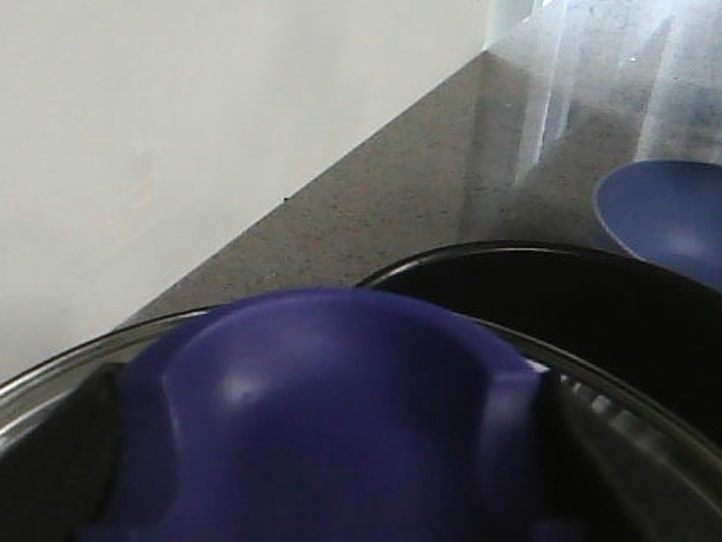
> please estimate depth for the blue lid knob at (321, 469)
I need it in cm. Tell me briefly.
9.9 centimeters, roughly.
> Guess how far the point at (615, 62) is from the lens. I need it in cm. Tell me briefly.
Close to 82.6 centimeters.
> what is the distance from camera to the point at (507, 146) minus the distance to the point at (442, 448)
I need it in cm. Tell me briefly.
About 57.6 centimeters further away.
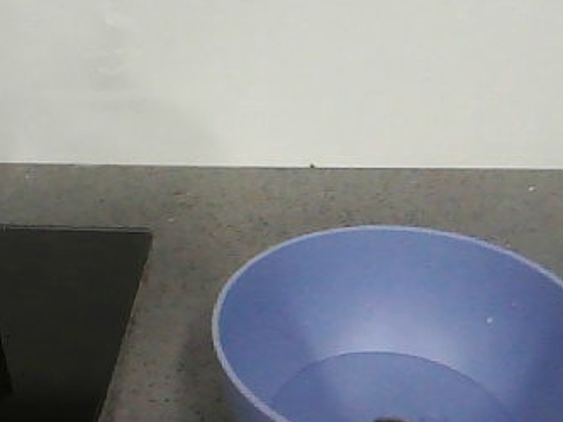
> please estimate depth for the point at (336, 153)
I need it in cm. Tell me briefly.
62.5 centimeters, roughly.
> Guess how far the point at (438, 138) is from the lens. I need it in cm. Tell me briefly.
Close to 62.4 centimeters.
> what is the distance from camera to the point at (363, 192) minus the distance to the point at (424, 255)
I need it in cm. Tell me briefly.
About 18.8 centimeters further away.
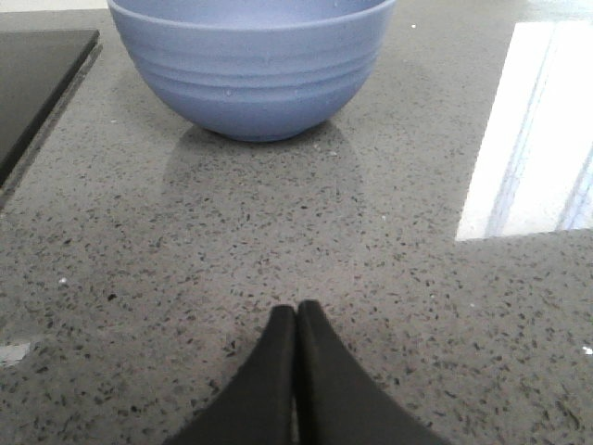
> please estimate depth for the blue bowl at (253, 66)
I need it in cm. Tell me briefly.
19.5 centimeters, roughly.
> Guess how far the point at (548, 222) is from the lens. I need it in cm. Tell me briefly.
Close to 20.4 centimeters.
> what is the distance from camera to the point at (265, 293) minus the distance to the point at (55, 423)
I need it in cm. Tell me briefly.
About 3.9 centimeters further away.
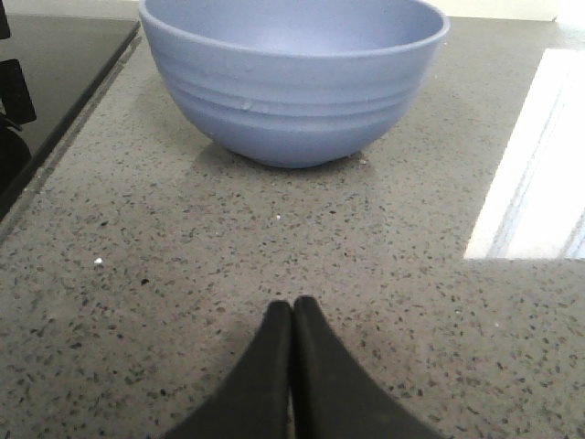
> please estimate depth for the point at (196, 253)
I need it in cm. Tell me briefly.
18.4 centimeters, roughly.
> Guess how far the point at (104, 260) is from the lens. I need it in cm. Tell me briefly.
Close to 17.7 centimeters.
